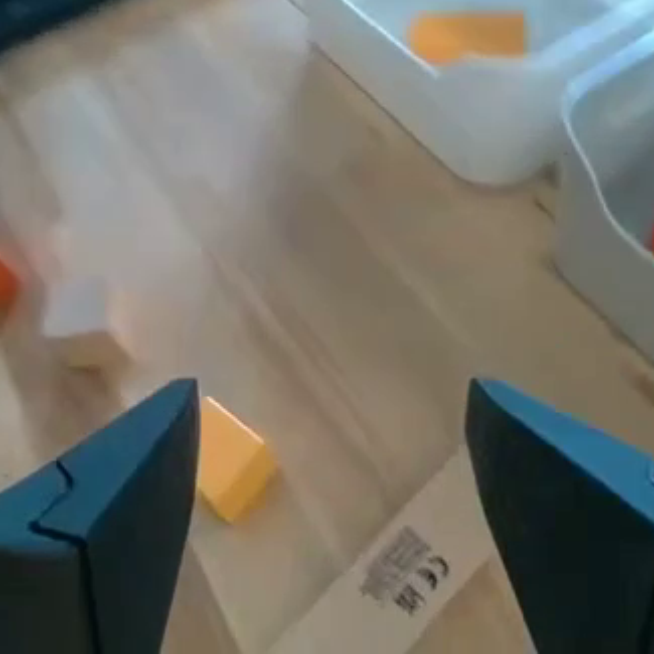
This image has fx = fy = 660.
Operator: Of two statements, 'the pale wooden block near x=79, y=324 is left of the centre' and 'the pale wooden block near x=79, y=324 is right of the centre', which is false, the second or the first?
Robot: the second
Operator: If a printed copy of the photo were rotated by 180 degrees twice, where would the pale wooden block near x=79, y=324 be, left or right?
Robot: left
